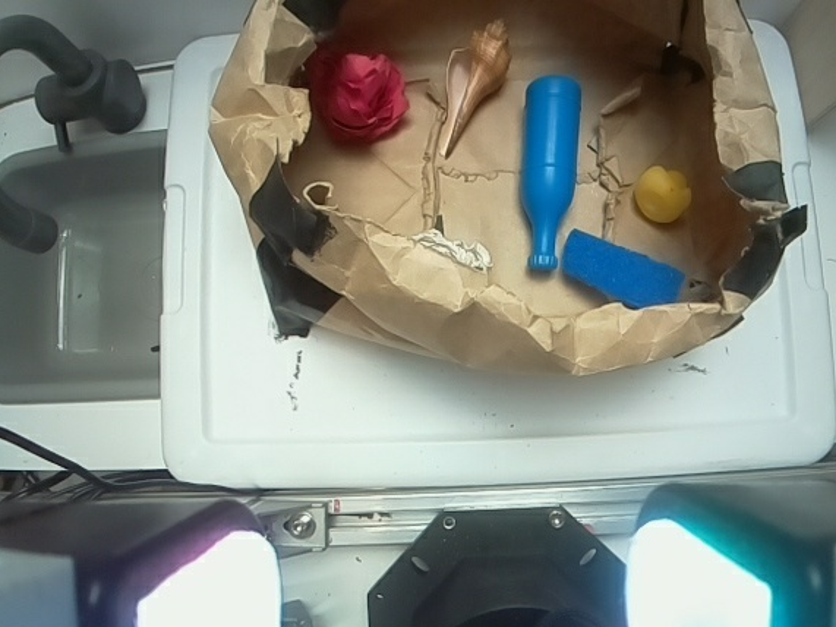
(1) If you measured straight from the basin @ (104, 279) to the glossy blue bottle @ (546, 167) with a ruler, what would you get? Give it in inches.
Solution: 12.2 in
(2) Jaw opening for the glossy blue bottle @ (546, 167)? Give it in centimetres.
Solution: 3.3 cm
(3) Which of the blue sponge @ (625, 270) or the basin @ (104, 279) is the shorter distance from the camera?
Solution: the blue sponge
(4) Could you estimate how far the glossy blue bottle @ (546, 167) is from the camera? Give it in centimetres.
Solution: 29.0 cm
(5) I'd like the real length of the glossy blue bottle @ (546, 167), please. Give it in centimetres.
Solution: 11.7 cm
